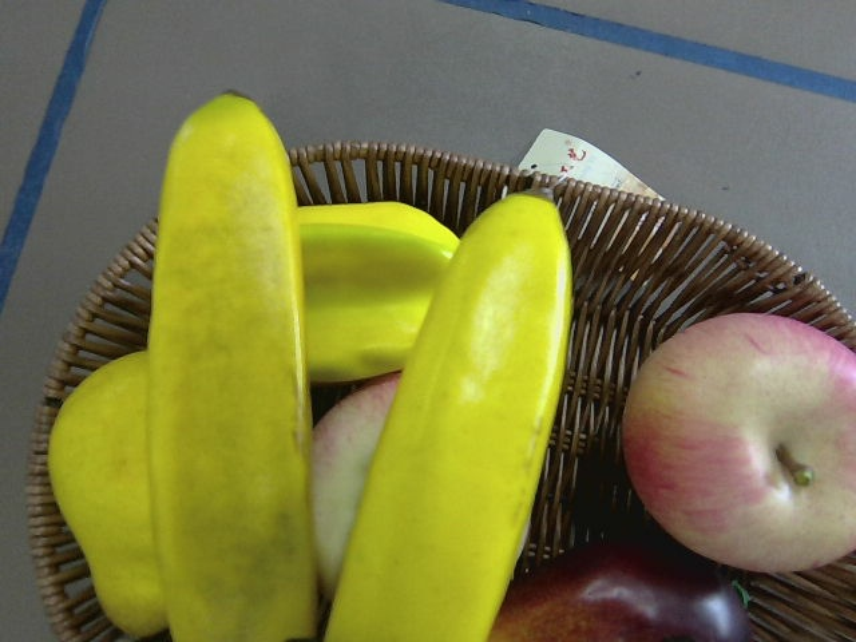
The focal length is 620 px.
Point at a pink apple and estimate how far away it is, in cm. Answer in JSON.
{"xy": [738, 431], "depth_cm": 18.1}
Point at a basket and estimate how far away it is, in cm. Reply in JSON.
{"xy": [661, 266], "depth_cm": 24.1}
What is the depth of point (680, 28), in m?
0.281
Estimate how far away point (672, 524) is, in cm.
19.8
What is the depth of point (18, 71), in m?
0.270
